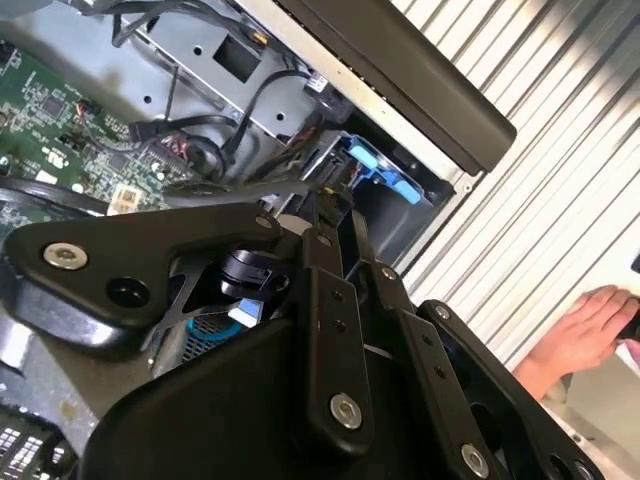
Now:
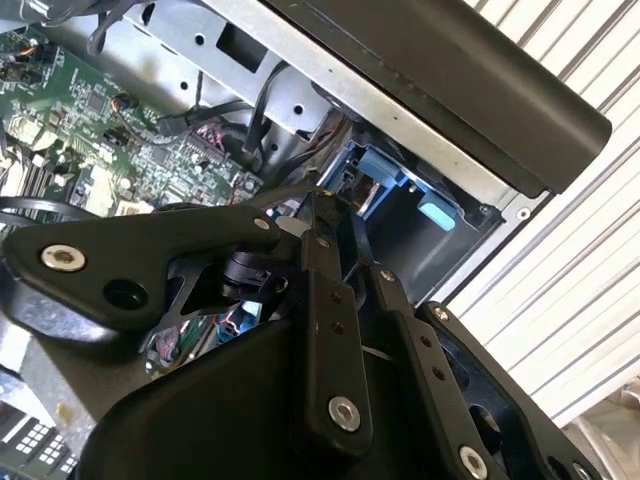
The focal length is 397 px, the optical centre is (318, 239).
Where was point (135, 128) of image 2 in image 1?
[94, 135]
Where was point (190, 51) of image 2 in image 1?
[187, 60]
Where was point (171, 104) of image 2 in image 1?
[132, 115]
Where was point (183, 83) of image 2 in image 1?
[147, 97]
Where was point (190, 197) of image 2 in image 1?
[147, 205]
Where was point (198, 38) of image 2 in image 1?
[196, 49]
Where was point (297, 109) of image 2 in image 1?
[279, 116]
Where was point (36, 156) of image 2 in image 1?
out of view
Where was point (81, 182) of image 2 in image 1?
hidden
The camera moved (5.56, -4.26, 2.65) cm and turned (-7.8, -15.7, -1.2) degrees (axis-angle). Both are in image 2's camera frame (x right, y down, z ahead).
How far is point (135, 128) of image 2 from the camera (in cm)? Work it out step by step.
Same point in image 1: (94, 135)
Lens distortion: small
Corrected for the turn = (94, 135) rotated by (7.8, 15.7, 1.2) degrees = (217, 86)
Shift in x = 217 - 135 = 82 px
Pixels from centre = 217 - 318 = -101 px
Depth = (focal length · move right - pixels from centre · move ahead) / shift = (397 · 5.56 - (-101) · 2.65) / 82 = (2207.32 - (-267.65)) / 82 = 2474.97 / 82 = 30.2 cm
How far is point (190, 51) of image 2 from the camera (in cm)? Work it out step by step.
Same point in image 1: (187, 60)
Lens distortion: small
Corrected for the turn = (187, 60) rotated by (7.8, 15.7, 1.2) degrees = (300, 0)
Shift in x = 300 - 190 = 110 px
Pixels from centre = 300 - 318 = -18 px
Depth = (focal length · move right - pixels from centre · move ahead) / shift = (397 · 5.56 - (-18) · 2.65) / 110 = (2207.32 - (-47.7)) / 110 = 2255.02 / 110 = 20.5 cm
